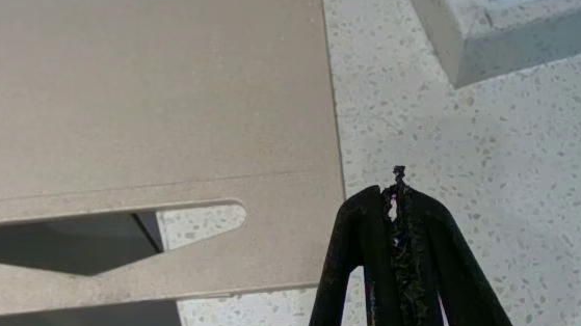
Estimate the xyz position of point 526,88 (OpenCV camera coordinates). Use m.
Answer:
(0.133, -0.041, 0.378)

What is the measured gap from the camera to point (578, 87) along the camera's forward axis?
37.7 cm

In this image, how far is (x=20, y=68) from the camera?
40.2 centimetres

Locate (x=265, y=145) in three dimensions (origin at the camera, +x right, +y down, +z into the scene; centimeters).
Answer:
(-1.3, -0.8, 36.6)

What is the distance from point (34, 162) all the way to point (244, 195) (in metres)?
0.116

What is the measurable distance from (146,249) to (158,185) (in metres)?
0.034

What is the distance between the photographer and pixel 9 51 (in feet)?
1.338

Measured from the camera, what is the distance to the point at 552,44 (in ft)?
1.223

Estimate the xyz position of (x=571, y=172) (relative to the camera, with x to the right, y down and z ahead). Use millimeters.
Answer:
(150, 5, 351)

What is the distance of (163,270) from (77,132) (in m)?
0.101

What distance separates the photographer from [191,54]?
15.74 inches

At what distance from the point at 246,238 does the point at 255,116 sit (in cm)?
7.3

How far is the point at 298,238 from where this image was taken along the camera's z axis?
1.102 ft

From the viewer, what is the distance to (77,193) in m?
0.359

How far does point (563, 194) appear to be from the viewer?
34.5 cm

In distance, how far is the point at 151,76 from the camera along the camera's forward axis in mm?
394

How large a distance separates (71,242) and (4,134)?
7.6 centimetres
